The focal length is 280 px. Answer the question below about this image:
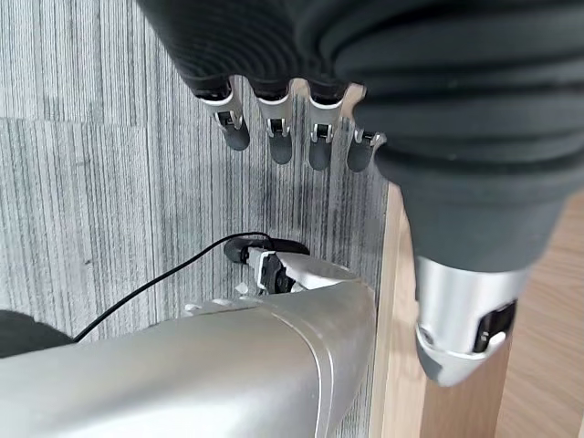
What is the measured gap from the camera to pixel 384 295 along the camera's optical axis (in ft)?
2.24

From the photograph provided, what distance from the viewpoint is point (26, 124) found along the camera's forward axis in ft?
1.68

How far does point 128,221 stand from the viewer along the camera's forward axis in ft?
1.87

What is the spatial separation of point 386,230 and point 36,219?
71.3cm

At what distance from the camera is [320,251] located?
0.66m

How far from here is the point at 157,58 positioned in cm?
54.0

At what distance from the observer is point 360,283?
349mm

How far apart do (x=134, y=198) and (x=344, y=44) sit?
2.012 ft

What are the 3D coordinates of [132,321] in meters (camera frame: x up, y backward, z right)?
(-0.186, -0.604, -0.350)

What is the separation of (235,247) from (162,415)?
1.636 feet

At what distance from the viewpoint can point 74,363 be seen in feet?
0.34

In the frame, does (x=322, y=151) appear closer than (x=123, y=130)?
Yes

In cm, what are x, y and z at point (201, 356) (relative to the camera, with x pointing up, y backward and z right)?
(-5.4, -12.7, -4.3)

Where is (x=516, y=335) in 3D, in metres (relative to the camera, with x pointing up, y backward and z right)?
(-0.241, -0.680, 0.516)

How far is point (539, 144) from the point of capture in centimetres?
4.5

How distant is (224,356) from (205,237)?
1.653 ft

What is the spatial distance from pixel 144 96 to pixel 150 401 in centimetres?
59.6

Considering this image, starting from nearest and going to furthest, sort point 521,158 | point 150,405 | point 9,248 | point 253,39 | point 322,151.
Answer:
point 521,158 → point 253,39 → point 150,405 → point 322,151 → point 9,248

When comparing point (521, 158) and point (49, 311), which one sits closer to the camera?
point (521, 158)

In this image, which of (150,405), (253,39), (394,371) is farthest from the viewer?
(394,371)

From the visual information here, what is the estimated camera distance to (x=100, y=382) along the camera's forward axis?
100 millimetres

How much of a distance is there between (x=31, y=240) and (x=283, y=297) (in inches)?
23.27

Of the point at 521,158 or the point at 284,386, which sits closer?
the point at 521,158
